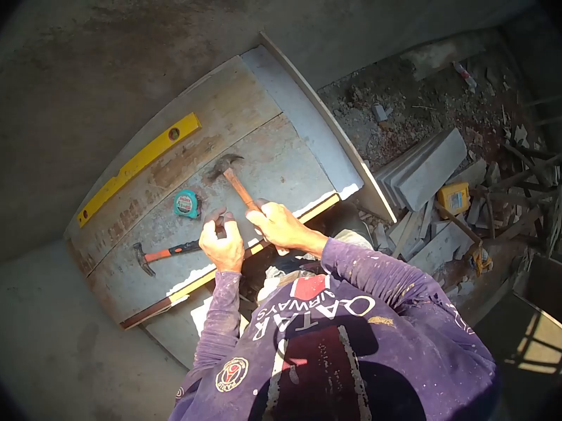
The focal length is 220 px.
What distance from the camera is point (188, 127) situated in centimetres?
46.8

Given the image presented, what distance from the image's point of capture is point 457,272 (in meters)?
1.435

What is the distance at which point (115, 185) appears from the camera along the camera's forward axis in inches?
19.38

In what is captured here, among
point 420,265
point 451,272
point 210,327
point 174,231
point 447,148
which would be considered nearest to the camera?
point 210,327

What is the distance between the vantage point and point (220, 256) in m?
0.395

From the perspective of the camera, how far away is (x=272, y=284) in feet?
1.877

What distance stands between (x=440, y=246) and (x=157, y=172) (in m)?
1.715

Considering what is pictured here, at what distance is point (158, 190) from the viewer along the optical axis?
0.513m

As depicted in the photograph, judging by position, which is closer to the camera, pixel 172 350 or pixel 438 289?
pixel 438 289

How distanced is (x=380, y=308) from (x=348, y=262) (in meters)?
0.124

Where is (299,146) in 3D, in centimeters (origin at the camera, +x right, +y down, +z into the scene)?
(4.4, -15.1, 49.1)

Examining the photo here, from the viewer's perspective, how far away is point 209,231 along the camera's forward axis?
1.305 feet

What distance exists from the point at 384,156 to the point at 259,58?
1.127 metres

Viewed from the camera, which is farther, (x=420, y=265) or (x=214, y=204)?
(x=420, y=265)

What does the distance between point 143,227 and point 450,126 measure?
77.88 inches

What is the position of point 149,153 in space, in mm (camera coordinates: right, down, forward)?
(-347, -148, 477)

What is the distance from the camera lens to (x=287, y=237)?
1.297ft

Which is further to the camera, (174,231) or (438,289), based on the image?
(174,231)

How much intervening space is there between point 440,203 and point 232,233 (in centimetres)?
146.7

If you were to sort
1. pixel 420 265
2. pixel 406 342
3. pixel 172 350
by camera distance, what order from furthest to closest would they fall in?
1. pixel 420 265
2. pixel 172 350
3. pixel 406 342

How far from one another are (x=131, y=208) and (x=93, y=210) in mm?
175

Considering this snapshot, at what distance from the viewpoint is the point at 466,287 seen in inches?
52.81

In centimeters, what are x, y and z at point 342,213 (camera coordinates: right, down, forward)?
(23.9, 1.0, 81.7)
